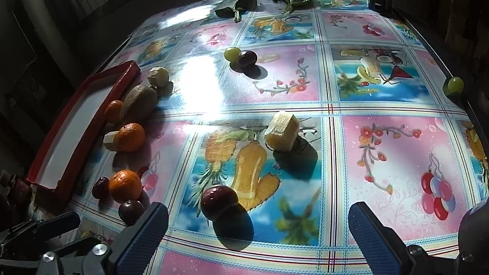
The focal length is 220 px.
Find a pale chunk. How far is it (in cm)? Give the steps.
Location: (282, 132)
Opposite edges: (274, 150), (290, 113)
Size in pixels = √((290 - 274)² + (150 - 113)²) = 40 px
Real size ≈ 3.4 cm
Depth = focal length × real size / size in pixels = 220 × 3.4 / 40 = 18.7 cm
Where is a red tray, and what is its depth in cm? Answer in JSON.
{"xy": [73, 141], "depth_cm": 29.3}
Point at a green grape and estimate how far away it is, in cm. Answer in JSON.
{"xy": [231, 53], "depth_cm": 29.0}
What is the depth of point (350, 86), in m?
0.225
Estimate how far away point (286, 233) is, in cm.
14.9
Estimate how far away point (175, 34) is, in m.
0.459
